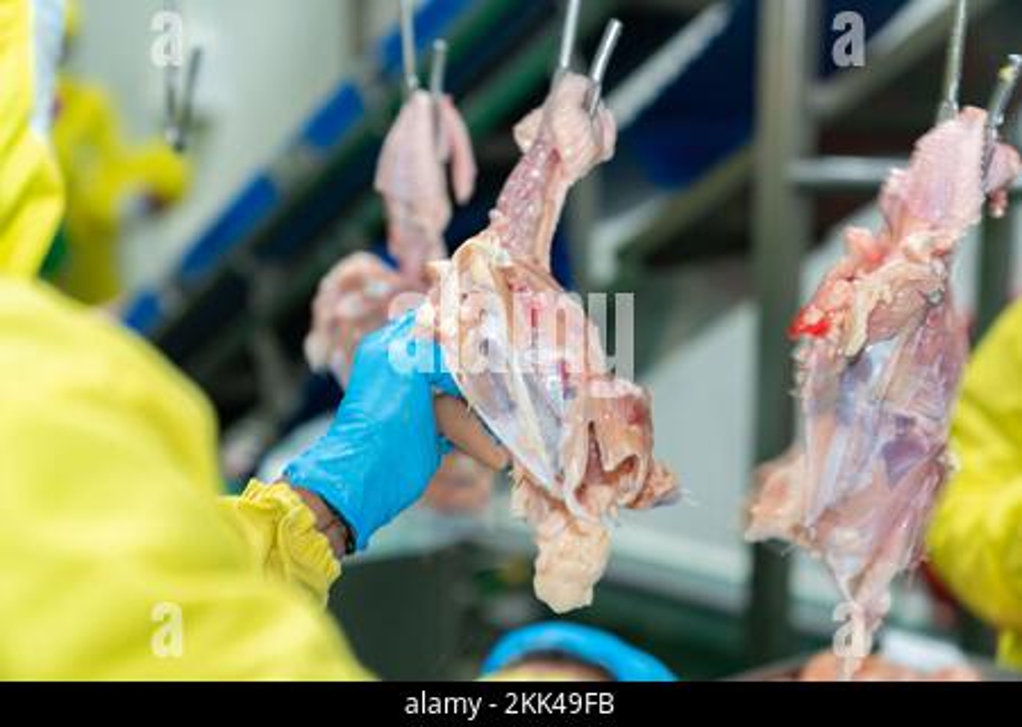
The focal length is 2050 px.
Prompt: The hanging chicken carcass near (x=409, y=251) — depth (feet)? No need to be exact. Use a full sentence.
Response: From the look of it, the hanging chicken carcass near (x=409, y=251) is 5ft from the camera.

